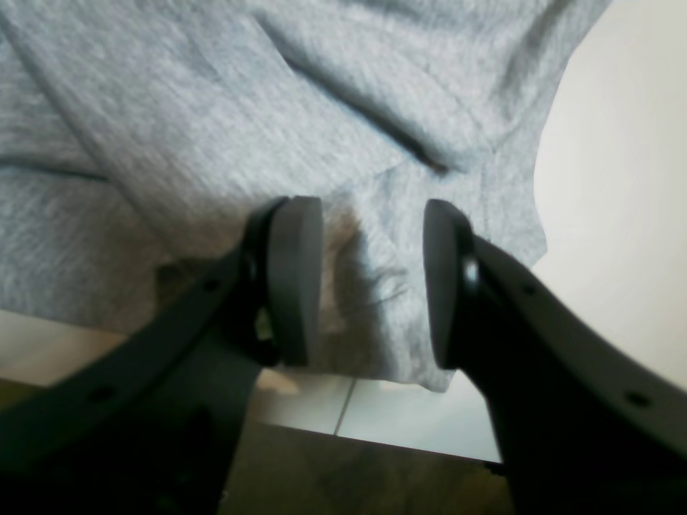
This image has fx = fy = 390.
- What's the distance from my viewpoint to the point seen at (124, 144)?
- It's about 130 millimetres away.
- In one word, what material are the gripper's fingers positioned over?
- Fabric
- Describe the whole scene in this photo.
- A piece of heathered grey fabric lies folded and wrinkled on a white surface. Two dark gripper fingers reach in from the bottom of the view, over the near part of the fabric. Beyond the near edge of the white surface there is a dark, blurry area.
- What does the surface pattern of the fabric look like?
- Mottled, heathered grey
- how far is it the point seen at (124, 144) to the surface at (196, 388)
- About 95 millimetres, straight-line.
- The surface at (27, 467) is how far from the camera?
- It's about 44 millimetres away.
